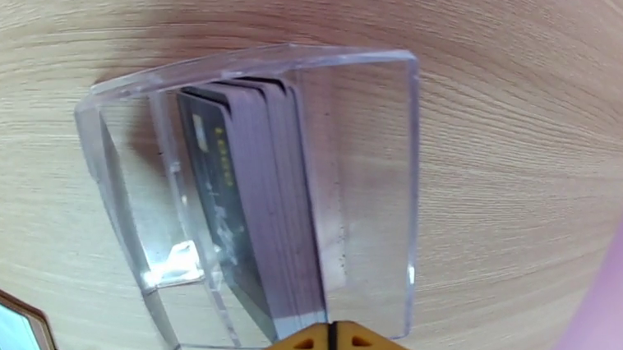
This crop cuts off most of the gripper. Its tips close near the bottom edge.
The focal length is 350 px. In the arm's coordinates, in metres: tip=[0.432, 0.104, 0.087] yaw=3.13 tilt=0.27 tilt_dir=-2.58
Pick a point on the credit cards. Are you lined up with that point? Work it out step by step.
Credit cards: pixel (259, 212)
Spot straight below the gripper: (295, 216)
Gap right in the picture ≈ -0.017 m
Gap up in the picture ≈ 0.040 m
Picture right, in the arm's axes = (cos(yaw), sin(yaw)) = (cos(3.13), sin(3.13)) = (-1.000, 0.012)
Picture up, in the arm's axes = (-sin(yaw), cos(yaw)) = (-0.012, -1.000)
Move = gap right * picture right + gap up * picture up = -0.017 * (-1.000, 0.012) + 0.040 * (-0.012, -1.000) = (0.017, -0.040) m
Target = tip + move = (0.432, 0.104) + (0.017, -0.040) = (0.449, 0.064) m
Length of the move = sqrt(0.017^2 + (-0.040)^2) = 0.043 m
Lined up (within 0.02 m)? 0.043 >= 0.02, so no
